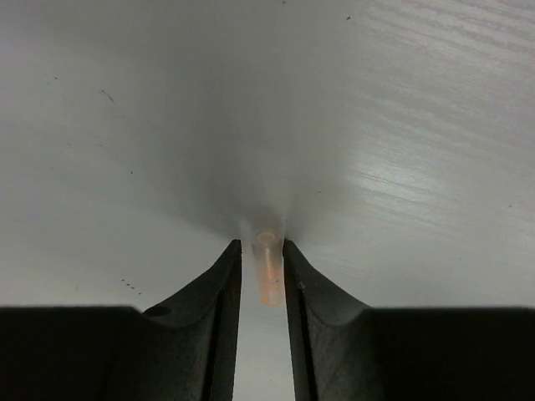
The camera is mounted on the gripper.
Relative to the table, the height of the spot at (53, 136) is 0.0 centimetres.
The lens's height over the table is 11.6 centimetres.
